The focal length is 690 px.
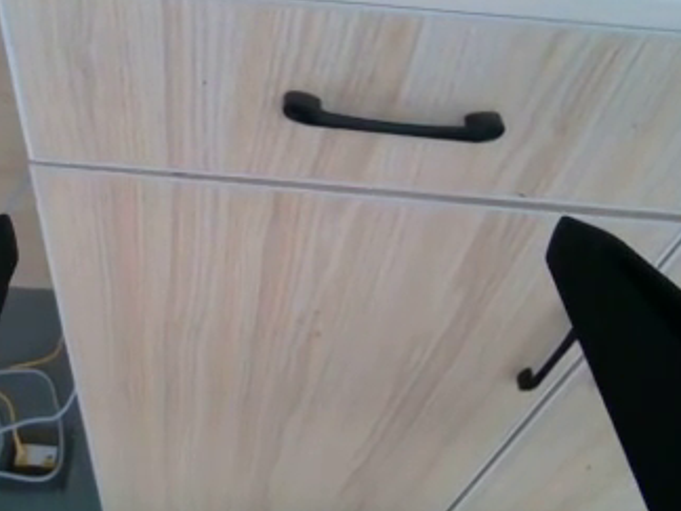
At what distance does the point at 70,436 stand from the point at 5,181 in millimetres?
422

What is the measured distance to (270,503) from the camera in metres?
0.868

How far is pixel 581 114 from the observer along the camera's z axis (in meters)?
0.432

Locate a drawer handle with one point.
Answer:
(394, 129)

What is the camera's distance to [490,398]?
68.1cm

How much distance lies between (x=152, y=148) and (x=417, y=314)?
25.5cm

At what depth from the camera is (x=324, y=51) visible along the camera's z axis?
0.388 meters

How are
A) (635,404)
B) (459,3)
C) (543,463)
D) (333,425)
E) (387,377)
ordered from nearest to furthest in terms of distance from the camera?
1. (635,404)
2. (459,3)
3. (387,377)
4. (333,425)
5. (543,463)

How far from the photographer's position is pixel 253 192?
18.28 inches

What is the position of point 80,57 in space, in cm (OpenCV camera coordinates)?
(-14.3, -11.0, 37.8)

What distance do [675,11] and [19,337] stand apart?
1108 mm

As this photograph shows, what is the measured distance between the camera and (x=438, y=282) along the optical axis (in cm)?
54.6

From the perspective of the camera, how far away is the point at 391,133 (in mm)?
412

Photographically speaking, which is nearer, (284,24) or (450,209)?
(284,24)

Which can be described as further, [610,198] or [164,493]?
[164,493]

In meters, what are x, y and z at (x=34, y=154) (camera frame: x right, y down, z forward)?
(-0.193, -0.064, 0.427)

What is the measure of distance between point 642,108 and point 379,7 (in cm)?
16.9

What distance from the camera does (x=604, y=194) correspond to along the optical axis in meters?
0.483
